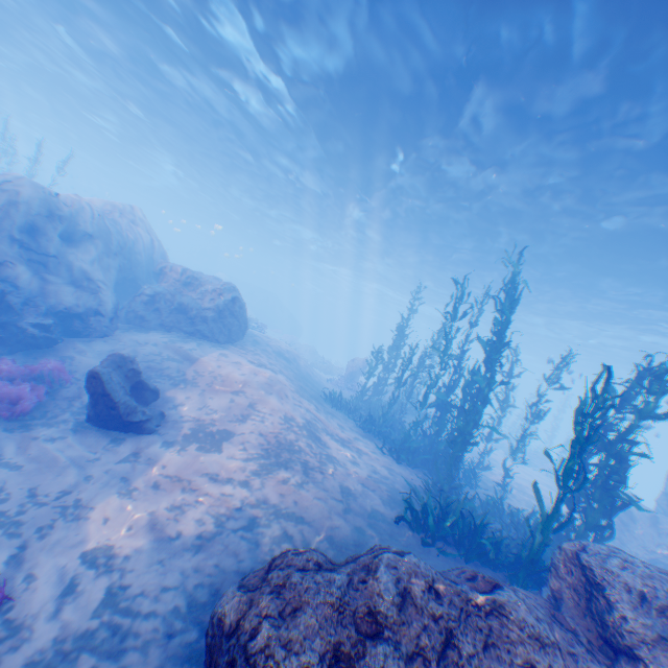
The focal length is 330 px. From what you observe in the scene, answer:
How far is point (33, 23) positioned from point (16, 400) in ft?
77.5

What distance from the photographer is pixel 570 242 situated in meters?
17.6

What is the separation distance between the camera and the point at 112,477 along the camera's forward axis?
21.6ft

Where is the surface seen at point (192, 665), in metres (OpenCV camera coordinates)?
(-1.74, 4.07, 4.10)

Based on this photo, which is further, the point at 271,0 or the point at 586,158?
the point at 586,158

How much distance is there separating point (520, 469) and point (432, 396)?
38.0 ft

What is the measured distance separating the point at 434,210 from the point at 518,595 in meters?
19.6

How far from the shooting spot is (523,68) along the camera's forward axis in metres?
9.99

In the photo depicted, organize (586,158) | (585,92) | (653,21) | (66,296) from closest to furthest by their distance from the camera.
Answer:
(653,21) < (585,92) < (66,296) < (586,158)

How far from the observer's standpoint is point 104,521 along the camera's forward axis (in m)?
5.70

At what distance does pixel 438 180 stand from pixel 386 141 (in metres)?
3.36

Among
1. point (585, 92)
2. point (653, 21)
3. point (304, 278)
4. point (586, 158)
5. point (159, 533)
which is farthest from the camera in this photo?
point (304, 278)

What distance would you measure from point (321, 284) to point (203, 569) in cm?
6176

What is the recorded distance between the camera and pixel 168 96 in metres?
20.2

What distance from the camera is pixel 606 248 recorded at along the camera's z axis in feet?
55.1

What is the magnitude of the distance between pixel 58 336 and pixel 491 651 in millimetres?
13355

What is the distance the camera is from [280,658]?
2857 mm

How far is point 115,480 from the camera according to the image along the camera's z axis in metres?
6.53

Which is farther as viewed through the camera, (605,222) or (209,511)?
(605,222)

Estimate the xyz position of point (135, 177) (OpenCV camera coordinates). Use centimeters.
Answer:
(-2638, -2070, 4431)

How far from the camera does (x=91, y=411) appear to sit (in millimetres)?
7957

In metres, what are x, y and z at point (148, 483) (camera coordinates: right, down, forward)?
(-3.65, 2.95, 6.58)
